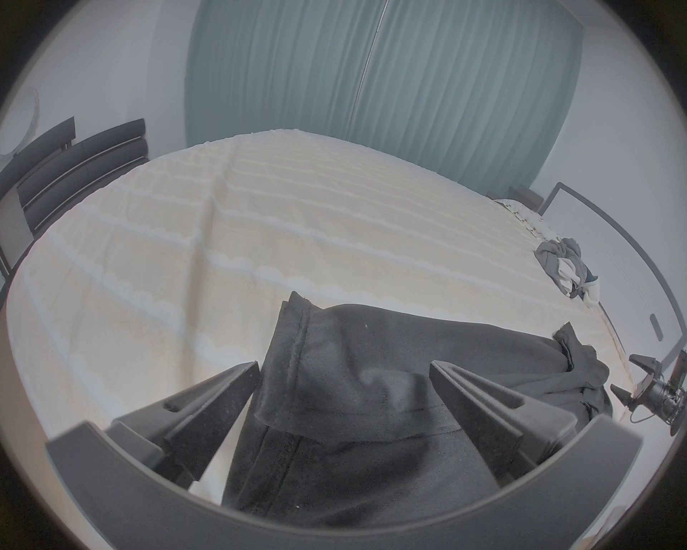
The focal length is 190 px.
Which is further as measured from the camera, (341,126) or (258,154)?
(341,126)

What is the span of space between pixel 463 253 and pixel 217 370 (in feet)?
1.167

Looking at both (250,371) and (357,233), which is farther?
(357,233)

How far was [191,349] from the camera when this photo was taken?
0.308ft

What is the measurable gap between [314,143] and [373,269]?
761 mm

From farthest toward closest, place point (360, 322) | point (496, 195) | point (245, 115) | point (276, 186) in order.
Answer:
1. point (496, 195)
2. point (245, 115)
3. point (276, 186)
4. point (360, 322)

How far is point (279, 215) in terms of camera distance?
223 mm

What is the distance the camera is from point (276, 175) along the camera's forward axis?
12.44 inches

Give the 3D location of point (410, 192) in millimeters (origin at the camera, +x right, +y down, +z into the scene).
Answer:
(179, -222, 453)

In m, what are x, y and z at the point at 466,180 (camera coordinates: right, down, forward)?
(1.045, -0.801, 1.279)

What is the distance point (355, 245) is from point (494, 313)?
0.201m

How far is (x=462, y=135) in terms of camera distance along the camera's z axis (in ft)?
3.443

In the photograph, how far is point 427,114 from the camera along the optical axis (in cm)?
101.0

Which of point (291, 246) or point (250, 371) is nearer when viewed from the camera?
point (250, 371)

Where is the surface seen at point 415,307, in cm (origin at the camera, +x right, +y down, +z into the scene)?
(7.0, 3.1, 17.2)

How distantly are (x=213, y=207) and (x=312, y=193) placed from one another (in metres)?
0.154

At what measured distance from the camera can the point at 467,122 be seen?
0.970 meters

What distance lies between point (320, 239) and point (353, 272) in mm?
59

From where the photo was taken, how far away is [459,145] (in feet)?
3.640

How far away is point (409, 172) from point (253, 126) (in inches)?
55.40

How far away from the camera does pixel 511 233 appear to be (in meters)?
0.558

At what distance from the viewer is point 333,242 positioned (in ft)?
0.695

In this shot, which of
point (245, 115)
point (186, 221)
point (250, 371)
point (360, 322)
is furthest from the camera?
point (245, 115)
